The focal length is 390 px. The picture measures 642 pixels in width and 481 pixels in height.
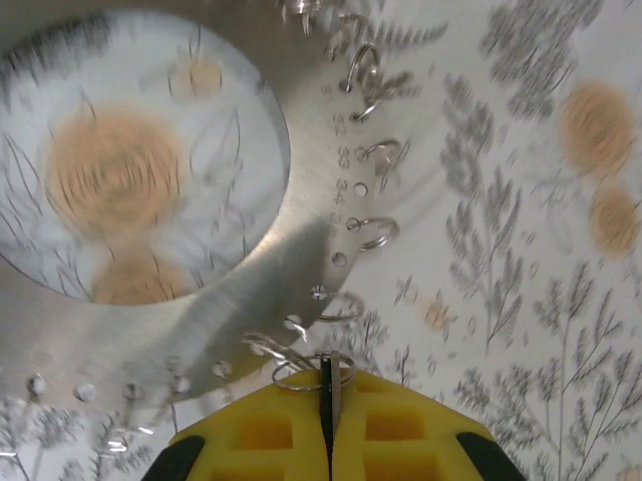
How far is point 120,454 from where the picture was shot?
0.406 feet

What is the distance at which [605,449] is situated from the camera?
17.7 cm

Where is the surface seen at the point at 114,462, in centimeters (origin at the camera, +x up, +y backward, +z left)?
(-7.1, -12.3, 6.7)

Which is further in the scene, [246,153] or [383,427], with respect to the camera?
[246,153]

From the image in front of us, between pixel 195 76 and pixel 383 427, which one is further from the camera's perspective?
pixel 195 76

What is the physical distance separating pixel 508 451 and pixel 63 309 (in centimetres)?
17.7

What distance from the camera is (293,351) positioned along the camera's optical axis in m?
0.138

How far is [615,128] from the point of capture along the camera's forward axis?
6.87 inches

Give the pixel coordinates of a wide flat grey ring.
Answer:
(251, 286)

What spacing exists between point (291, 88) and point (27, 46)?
79 millimetres

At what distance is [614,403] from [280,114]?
0.637 ft

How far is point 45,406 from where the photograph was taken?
118 mm

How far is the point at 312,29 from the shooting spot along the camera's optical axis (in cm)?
13.7

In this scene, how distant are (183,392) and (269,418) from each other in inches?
2.77

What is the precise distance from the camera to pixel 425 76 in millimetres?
149

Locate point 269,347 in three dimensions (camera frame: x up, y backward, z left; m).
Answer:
(-0.037, -0.135, 0.019)

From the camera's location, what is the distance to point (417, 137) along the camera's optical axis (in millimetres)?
149

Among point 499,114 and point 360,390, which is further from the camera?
point 499,114
